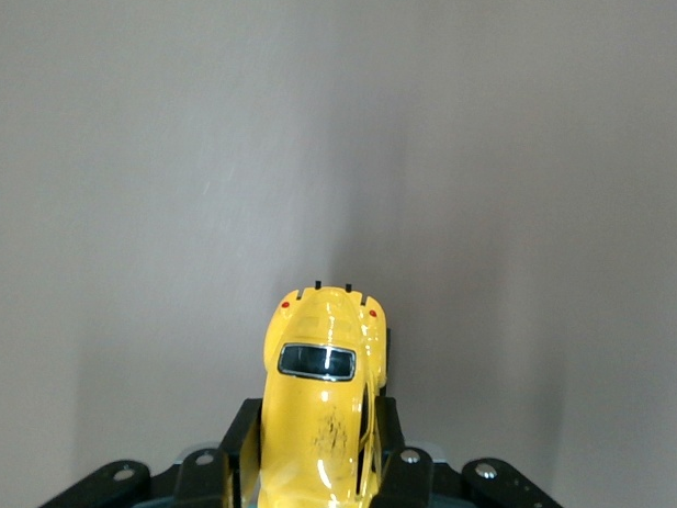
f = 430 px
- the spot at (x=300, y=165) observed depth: 26.5cm
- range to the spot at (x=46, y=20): 25.7cm
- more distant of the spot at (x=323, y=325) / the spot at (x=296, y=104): the spot at (x=296, y=104)
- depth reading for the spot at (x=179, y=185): 26.5cm
